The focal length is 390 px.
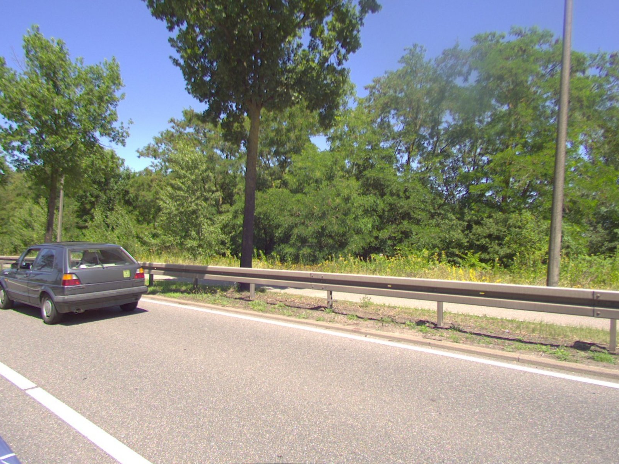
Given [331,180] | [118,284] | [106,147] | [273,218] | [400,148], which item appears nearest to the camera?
[118,284]

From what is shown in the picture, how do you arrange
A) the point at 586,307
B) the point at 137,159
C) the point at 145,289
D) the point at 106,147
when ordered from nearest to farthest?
the point at 586,307, the point at 145,289, the point at 106,147, the point at 137,159

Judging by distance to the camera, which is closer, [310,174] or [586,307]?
[586,307]

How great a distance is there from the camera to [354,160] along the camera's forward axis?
778 inches

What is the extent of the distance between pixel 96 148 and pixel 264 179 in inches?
533

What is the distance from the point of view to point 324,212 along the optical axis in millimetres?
18399

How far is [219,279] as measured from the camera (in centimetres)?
835

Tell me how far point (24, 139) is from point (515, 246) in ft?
62.1

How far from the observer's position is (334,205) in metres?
18.7

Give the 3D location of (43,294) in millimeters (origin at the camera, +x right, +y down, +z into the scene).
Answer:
(-4620, 1048, 6402)

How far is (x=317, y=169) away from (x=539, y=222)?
1030 cm

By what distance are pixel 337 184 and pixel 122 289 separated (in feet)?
50.3

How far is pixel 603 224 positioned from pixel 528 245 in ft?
28.4

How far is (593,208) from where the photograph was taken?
55.7 ft

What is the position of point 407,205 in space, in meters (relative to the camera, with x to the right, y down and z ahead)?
(4.69, -1.24, 18.98)

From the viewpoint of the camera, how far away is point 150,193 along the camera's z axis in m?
34.8

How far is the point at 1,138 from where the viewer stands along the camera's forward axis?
14041mm

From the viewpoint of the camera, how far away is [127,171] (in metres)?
42.5

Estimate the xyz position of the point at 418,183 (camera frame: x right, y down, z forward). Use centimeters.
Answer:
(548, -237, 1995)

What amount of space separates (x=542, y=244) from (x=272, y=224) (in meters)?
11.4

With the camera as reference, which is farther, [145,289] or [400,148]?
[400,148]

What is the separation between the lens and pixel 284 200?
18542mm
